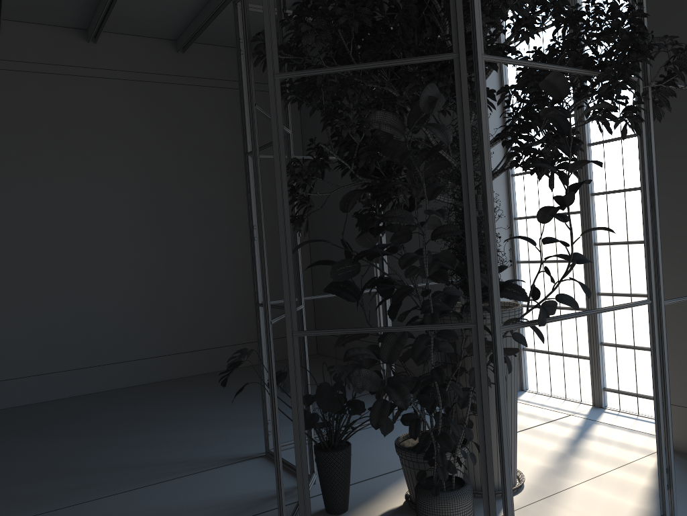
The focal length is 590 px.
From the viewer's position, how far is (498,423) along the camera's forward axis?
96.3 inches

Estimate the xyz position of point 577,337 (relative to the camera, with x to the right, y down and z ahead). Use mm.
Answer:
(2066, 702, 5256)

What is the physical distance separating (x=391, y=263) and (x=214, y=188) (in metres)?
2.66

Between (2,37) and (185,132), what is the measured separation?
2225mm

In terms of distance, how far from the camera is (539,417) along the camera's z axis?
16.1 feet

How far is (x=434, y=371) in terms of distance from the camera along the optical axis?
2732 millimetres

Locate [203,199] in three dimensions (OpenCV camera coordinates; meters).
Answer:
(-1.84, -0.77, 7.81)

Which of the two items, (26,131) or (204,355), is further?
(204,355)

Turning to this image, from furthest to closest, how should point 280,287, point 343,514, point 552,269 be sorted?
point 280,287
point 552,269
point 343,514

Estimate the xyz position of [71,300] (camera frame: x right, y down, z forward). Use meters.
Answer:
(-3.19, 0.50, 6.97)

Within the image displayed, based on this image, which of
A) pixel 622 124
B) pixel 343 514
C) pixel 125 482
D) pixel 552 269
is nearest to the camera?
pixel 343 514

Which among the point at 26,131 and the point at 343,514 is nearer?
the point at 343,514

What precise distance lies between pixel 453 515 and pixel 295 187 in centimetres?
181

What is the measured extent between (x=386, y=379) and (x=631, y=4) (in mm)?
2230

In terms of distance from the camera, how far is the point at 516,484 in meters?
3.62

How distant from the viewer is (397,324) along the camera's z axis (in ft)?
22.7

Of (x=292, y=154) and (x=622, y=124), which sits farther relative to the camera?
(x=622, y=124)

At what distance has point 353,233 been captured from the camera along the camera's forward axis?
7.60m

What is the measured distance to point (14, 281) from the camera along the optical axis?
6.67 metres

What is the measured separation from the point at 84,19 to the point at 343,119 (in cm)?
532

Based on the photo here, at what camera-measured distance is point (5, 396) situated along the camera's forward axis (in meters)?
6.60

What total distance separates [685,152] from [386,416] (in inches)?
106

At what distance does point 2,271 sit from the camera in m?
6.61
